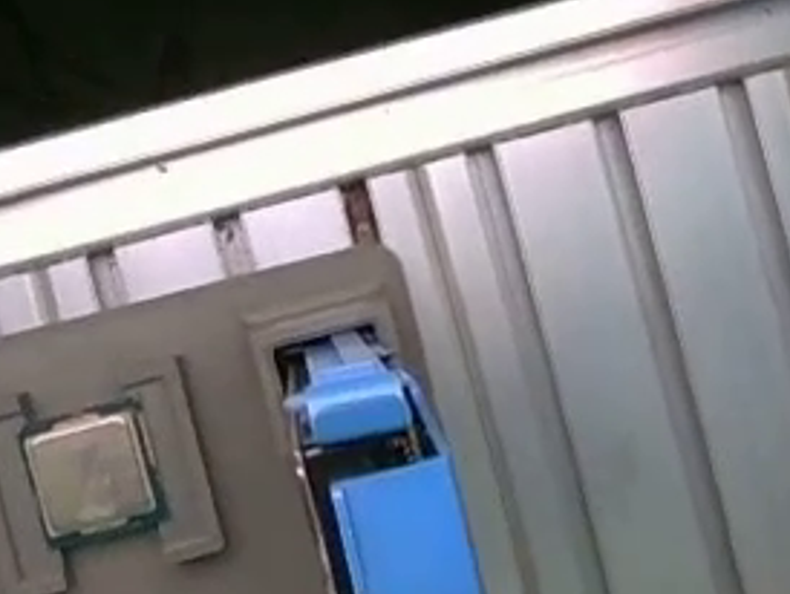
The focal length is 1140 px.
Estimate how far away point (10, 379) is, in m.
0.340
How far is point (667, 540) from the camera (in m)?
0.349
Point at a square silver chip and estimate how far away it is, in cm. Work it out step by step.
Location: (93, 474)
Edge pixels: (76, 416), (105, 531)
Size in the image = √((105 − 76)² + (531 − 416)²) = 119 px
Actual size ≈ 3.4 cm
Depth = focal length × actual size / size in the image = 1140 × 3.4 / 119 = 32.6 cm
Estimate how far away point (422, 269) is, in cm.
34.9
